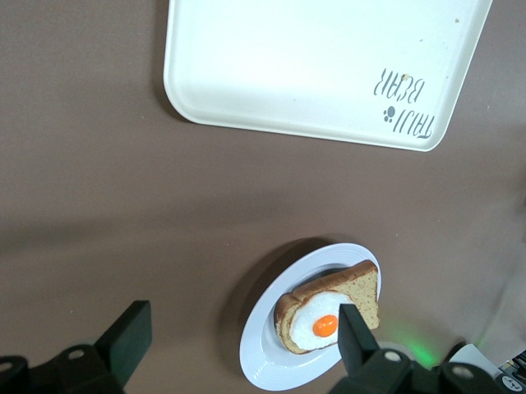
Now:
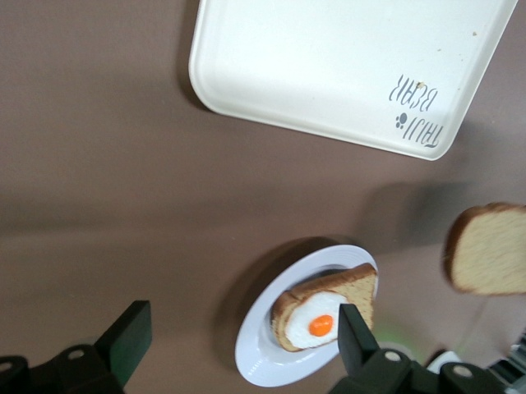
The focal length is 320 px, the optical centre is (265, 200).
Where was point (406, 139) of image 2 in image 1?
[397, 133]
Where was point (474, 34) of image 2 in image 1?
[457, 20]
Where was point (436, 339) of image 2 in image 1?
[453, 332]
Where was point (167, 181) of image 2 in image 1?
[154, 194]
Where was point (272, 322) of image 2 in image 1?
[276, 325]
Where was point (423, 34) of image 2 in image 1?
[403, 26]
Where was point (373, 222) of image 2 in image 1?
[371, 217]
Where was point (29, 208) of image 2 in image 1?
[21, 229]
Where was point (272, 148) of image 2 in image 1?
[258, 153]
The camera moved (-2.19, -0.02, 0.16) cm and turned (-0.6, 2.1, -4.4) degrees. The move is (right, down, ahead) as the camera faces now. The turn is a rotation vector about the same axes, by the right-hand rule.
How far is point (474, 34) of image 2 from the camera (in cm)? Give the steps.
Match in image 1: (457, 20)
Lens distortion: small
Corrected for the turn = (457, 20) rotated by (0.6, -2.1, 4.4) degrees = (455, 34)
Parallax in x = 455 - 474 = -19 px
Pixels from centre = 455 - 265 = 190 px
Depth = (focal length * move right - pixels from centre * move ahead) / parallax = (320 * (-2.19) - 190 * 0.16) / (-19) = (-700.8 - 30.4) / (-19) = -731.2 / (-19) = 38.5 cm
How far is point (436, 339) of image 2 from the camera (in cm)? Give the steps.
Match in image 1: (453, 332)
Lens distortion: small
Corrected for the turn = (453, 332) rotated by (0.6, -2.1, 4.4) degrees = (427, 339)
Parallax in x = 427 - 436 = -9 px, too small to triangulate
Depth: about 75.5 cm
